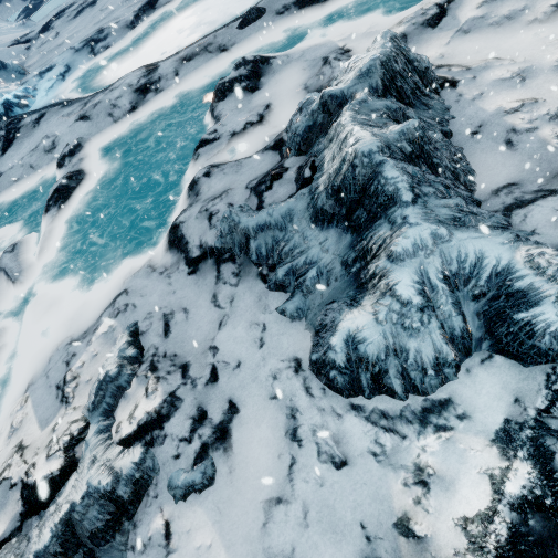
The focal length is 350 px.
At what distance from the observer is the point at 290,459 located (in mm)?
3143

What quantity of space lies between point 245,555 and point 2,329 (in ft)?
20.0

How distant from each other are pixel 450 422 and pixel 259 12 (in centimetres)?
1095

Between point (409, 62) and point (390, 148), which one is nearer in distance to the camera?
point (390, 148)

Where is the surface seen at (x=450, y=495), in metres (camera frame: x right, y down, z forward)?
(1.20, 1.53, 2.44)

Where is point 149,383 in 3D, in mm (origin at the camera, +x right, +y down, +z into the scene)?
(-1501, 1224, 3910)

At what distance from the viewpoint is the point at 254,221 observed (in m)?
4.51

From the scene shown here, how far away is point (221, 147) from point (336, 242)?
4.10 m

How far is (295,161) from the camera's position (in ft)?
16.4

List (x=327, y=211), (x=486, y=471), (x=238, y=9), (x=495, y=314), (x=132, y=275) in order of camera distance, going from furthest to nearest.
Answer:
(x=238, y=9)
(x=132, y=275)
(x=327, y=211)
(x=495, y=314)
(x=486, y=471)

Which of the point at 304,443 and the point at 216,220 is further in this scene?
the point at 216,220

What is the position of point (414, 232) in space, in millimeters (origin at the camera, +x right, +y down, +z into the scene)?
(1168, -384, 3195)

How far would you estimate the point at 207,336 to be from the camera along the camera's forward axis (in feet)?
14.0

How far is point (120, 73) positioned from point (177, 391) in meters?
13.9

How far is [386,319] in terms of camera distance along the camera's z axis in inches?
124

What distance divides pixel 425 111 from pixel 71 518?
6.21 m

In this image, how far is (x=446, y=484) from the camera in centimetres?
248

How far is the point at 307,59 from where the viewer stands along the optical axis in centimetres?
770

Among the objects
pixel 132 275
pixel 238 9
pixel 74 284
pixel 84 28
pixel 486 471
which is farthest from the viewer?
pixel 84 28

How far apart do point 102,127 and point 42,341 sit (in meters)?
6.90

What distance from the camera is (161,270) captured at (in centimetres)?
544

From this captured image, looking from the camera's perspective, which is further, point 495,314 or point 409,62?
point 409,62

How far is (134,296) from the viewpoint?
5215mm
